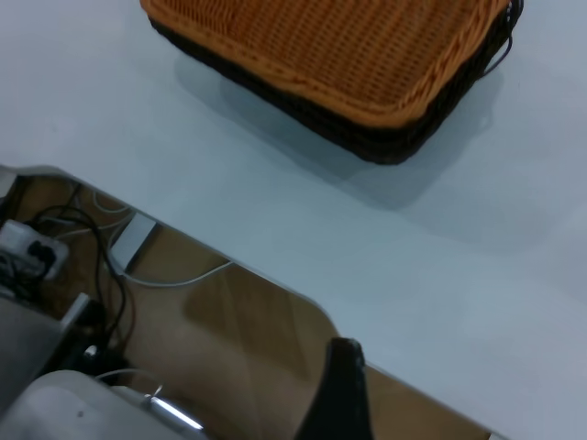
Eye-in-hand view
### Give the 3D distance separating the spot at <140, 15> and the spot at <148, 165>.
19.8cm.

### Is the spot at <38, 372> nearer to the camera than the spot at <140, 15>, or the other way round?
The spot at <140, 15>.

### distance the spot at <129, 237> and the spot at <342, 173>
111.7cm.

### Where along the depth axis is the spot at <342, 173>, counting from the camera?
54.0cm.

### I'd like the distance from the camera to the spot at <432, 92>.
37.3cm.

